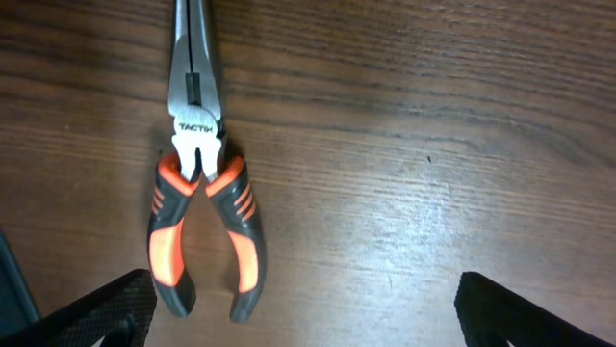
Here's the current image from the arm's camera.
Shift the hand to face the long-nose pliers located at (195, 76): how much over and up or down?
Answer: left by 0.038 m and up by 0.057 m
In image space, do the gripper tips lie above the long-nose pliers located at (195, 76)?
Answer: no
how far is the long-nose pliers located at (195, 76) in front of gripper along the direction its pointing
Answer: 0.039 m
